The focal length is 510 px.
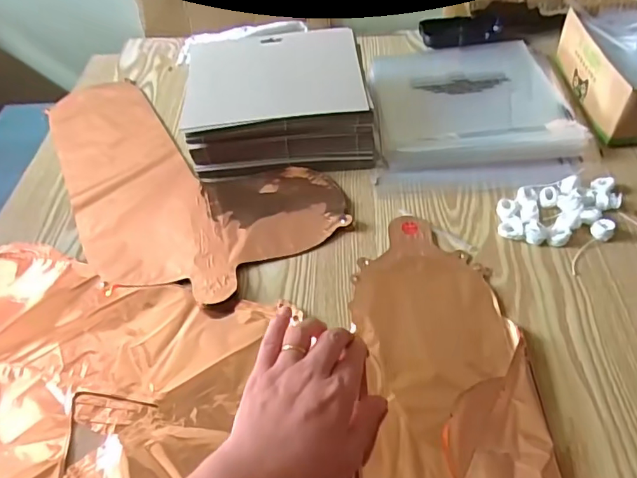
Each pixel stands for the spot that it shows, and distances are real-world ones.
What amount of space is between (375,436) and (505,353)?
0.402ft

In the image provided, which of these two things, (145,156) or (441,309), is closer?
(441,309)

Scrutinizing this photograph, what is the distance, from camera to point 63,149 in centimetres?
63.0

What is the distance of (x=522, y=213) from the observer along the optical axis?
0.486 m

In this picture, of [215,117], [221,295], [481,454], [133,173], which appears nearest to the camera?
[481,454]

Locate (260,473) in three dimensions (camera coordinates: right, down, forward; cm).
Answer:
(-3.4, 13.7, 29.7)

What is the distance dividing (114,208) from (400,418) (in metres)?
0.370

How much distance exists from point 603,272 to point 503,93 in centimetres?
26.9

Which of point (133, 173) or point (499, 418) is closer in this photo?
point (499, 418)

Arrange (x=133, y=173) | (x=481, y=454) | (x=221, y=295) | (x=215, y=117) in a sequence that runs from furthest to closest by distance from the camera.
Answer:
(x=133, y=173) → (x=215, y=117) → (x=221, y=295) → (x=481, y=454)

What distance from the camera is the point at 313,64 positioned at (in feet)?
1.925

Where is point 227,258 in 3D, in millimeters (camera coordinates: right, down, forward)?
(-86, 18, 482)

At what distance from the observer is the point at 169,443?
0.375 m

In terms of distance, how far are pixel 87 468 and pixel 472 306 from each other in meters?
0.321

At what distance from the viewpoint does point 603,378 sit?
383mm

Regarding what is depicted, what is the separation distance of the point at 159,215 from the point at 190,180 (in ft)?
0.191

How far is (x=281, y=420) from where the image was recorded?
1.042 ft

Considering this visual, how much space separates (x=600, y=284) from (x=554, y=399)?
0.121 meters

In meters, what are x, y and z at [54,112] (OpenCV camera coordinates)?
(-0.355, -0.170, 0.686)

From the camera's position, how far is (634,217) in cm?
48.9

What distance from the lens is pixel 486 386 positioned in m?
0.371

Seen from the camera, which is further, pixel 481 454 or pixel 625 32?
pixel 625 32

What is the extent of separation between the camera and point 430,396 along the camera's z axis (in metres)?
0.383
